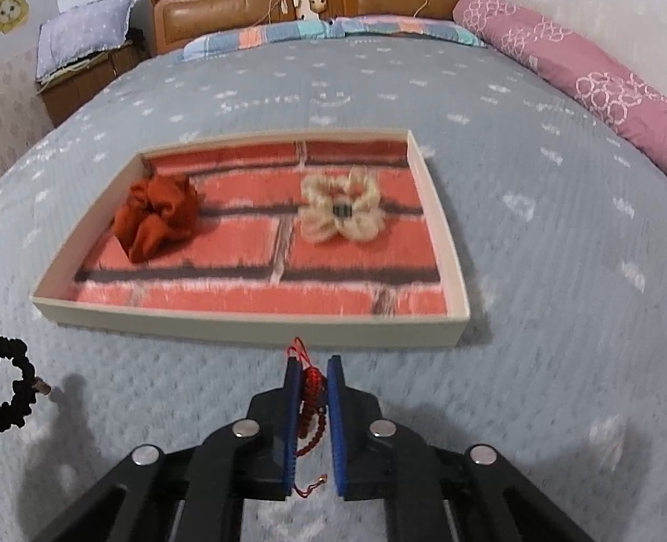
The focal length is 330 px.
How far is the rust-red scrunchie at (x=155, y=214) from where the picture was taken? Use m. The camera sees the rust-red scrunchie at (x=155, y=214) at a depth of 0.254 m.
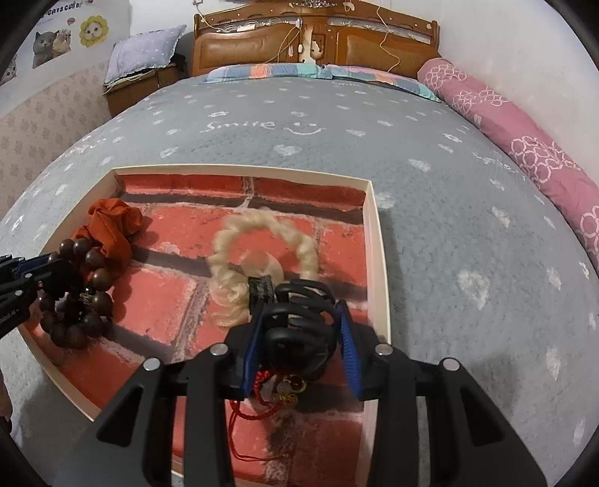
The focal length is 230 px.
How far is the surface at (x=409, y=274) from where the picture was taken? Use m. The camera sees the surface at (x=409, y=274) at a depth of 0.174 m.
